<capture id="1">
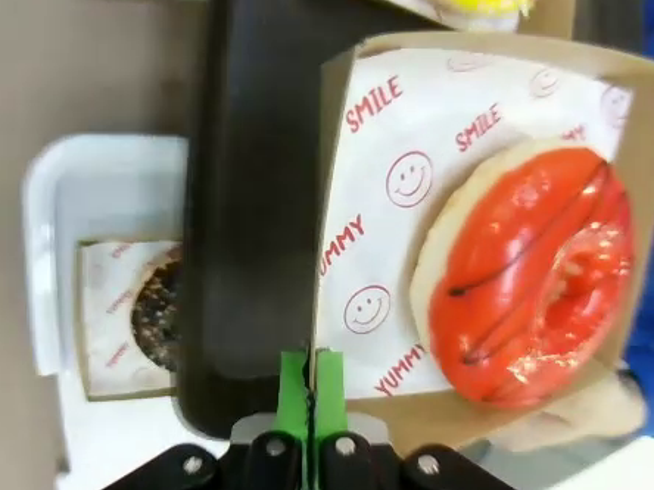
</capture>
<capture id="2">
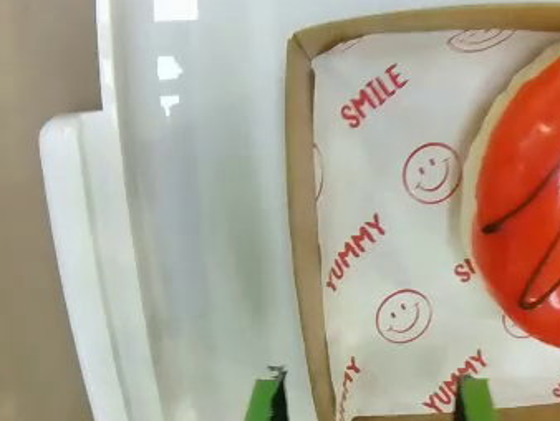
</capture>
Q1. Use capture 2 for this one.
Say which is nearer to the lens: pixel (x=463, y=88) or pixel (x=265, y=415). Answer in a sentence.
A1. The nearer to the camera, of pixel (x=463, y=88) and pixel (x=265, y=415), is pixel (x=265, y=415).

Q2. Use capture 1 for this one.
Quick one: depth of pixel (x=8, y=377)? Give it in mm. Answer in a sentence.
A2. The range from the camera to pixel (x=8, y=377) is 370 mm.

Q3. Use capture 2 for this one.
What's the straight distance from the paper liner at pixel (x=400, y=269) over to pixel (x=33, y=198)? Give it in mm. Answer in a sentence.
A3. Measured point to point, the paper liner at pixel (x=400, y=269) and pixel (x=33, y=198) are 108 mm apart.

